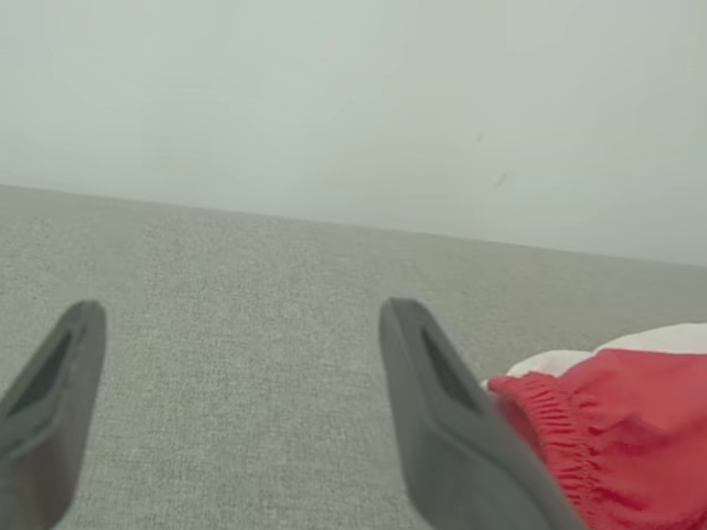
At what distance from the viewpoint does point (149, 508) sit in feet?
0.760

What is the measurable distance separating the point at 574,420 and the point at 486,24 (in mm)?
440

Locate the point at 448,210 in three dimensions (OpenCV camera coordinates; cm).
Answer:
(8.8, -5.1, 68.2)

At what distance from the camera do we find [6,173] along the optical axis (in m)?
0.597

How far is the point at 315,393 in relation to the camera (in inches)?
11.89

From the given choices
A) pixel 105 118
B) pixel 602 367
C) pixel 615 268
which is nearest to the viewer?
pixel 602 367

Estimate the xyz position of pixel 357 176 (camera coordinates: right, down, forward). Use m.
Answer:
(0.002, -0.082, 0.654)

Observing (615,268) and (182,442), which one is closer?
(182,442)

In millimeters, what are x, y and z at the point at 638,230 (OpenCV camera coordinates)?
(273, -33, 722)

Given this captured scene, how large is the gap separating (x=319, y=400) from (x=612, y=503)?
4.60 inches

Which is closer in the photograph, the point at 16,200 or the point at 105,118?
the point at 16,200

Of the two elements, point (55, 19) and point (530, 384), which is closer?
point (530, 384)

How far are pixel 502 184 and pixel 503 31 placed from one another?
138 millimetres

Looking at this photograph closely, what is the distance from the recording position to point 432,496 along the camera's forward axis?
91 mm

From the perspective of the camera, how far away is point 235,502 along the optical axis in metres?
0.242

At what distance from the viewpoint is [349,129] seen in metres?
0.634

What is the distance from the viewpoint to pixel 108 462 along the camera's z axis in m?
0.244

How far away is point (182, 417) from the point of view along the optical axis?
0.273 m

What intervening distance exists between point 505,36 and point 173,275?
1.286 feet

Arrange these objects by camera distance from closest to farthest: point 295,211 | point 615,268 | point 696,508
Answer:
point 696,508 → point 615,268 → point 295,211

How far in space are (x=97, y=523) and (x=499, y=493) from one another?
0.187 meters

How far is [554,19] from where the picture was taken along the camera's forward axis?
0.620 meters

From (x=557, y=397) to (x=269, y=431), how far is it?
11.0 cm
